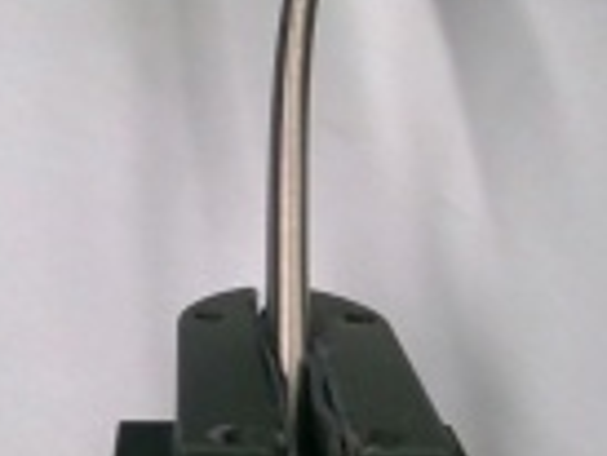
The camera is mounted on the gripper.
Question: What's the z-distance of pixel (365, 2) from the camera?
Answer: Depth: 16.5 centimeters.

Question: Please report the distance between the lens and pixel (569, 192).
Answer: It's roughly 15.0 centimeters from the lens.

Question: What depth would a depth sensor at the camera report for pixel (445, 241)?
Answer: The depth is 14.7 centimeters.

